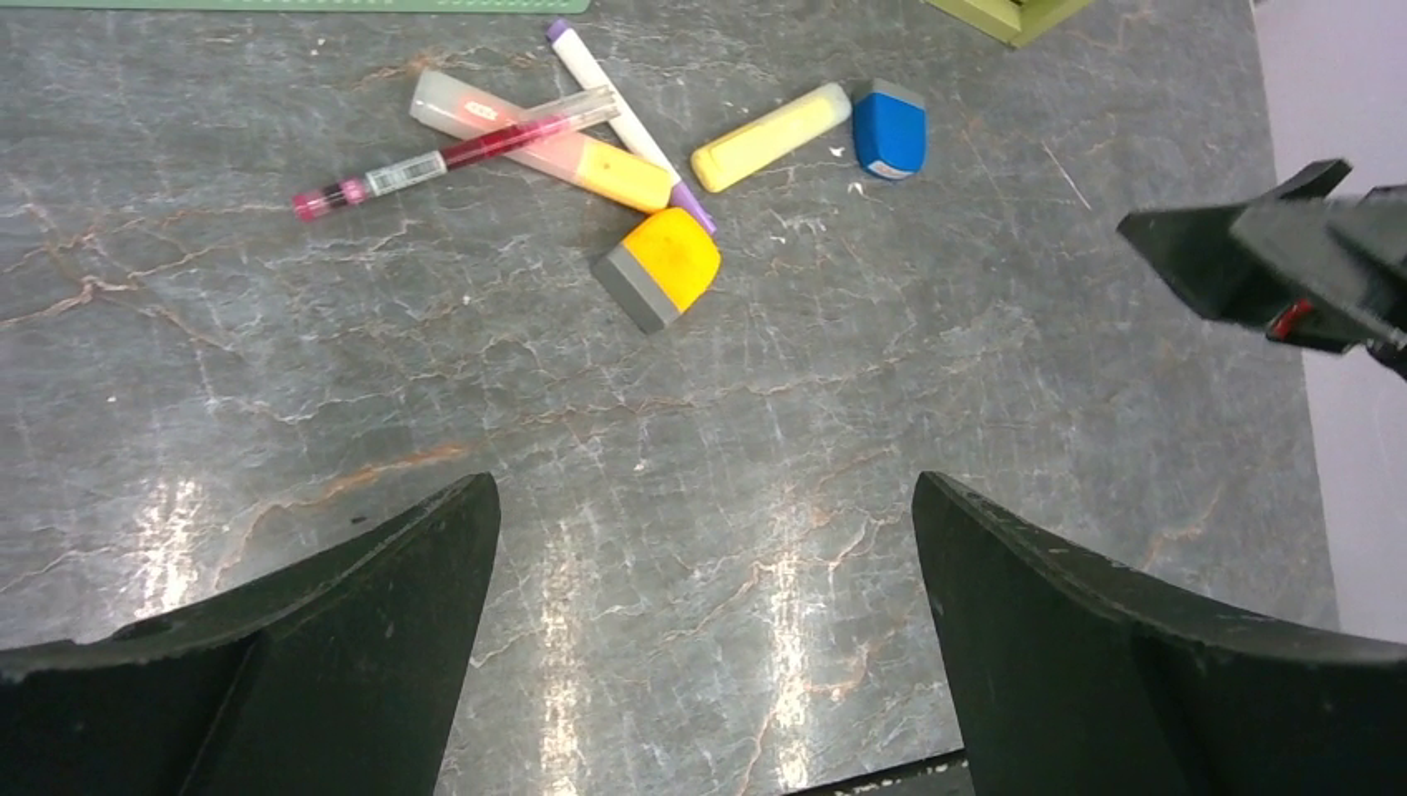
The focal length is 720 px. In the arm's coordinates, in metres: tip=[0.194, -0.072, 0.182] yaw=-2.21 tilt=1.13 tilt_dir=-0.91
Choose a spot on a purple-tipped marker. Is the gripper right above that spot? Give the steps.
Purple-tipped marker: pixel (569, 48)
Going straight down, the gripper lands at: (502, 510)
Offset right in the picture ≈ 0.018 m
Offset up in the picture ≈ 0.215 m
Picture right, in the arm's axes = (cos(yaw), sin(yaw)) = (cos(-2.21), sin(-2.21)) = (-0.597, -0.803)
Picture up, in the arm's axes = (-sin(yaw), cos(yaw)) = (0.803, -0.597)
Move = offset right × picture right + offset up × picture up = 0.018 × (-0.597, -0.803) + 0.215 × (0.803, -0.597) = (0.162, -0.143) m
Goal = tip + move = (0.194, -0.072) + (0.162, -0.143) = (0.356, -0.215) m
Length of the move = √(0.162² + (-0.143)²) = 0.216 m
Lined up (within 0.02 m)? 0.216 ≥ 0.02, so no
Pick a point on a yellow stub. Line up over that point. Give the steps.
Yellow stub: pixel (671, 247)
Going straight down, the gripper lands at: (502, 510)
Offset right in the picture ≈ 0.067 m
Offset up in the picture ≈ 0.122 m
Picture right, in the arm's axes = (cos(yaw), sin(yaw)) = (cos(-2.21), sin(-2.21)) = (-0.597, -0.803)
Picture up, in the arm's axes = (-sin(yaw), cos(yaw)) = (0.803, -0.597)
Move = offset right × picture right + offset up × picture up = 0.067 × (-0.597, -0.803) + 0.122 × (0.803, -0.597) = (0.058, -0.127) m
Goal = tip + move = (0.194, -0.072) + (0.058, -0.127) = (0.252, -0.199) m
Length of the move = √(0.058² + (-0.127)²) = 0.140 m
Lined up before moving (within 0.02 m)? 0.140 ≥ 0.02, so no
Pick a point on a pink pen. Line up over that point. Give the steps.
Pink pen: pixel (583, 108)
Going straight down, the gripper lands at: (502, 510)
Offset right in the picture ≈ 0.019 m
Offset up in the picture ≈ 0.174 m
Picture right, in the arm's axes = (cos(yaw), sin(yaw)) = (cos(-2.21), sin(-2.21)) = (-0.597, -0.803)
Picture up, in the arm's axes = (-sin(yaw), cos(yaw)) = (0.803, -0.597)
Move = offset right × picture right + offset up × picture up = 0.019 × (-0.597, -0.803) + 0.174 × (0.803, -0.597) = (0.128, -0.119) m
Goal = tip + move = (0.194, -0.072) + (0.128, -0.119) = (0.322, -0.191) m
Length of the move = √(0.128² + (-0.119)²) = 0.175 m
Lined up before moving (within 0.02 m)? 0.175 ≥ 0.02, so no
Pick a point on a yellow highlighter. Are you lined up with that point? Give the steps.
Yellow highlighter: pixel (769, 136)
Going straight down, the gripper lands at: (502, 510)
Offset right in the picture ≈ 0.126 m
Offset up in the picture ≈ 0.197 m
Picture right, in the arm's axes = (cos(yaw), sin(yaw)) = (cos(-2.21), sin(-2.21)) = (-0.597, -0.803)
Picture up, in the arm's axes = (-sin(yaw), cos(yaw)) = (0.803, -0.597)
Move = offset right × picture right + offset up × picture up = 0.126 × (-0.597, -0.803) + 0.197 × (0.803, -0.597) = (0.083, -0.219) m
Goal = tip + move = (0.194, -0.072) + (0.083, -0.219) = (0.277, -0.291) m
Length of the move = √(0.083² + (-0.219)²) = 0.234 m
Lined up (within 0.02 m)? 0.234 ≥ 0.02, so no
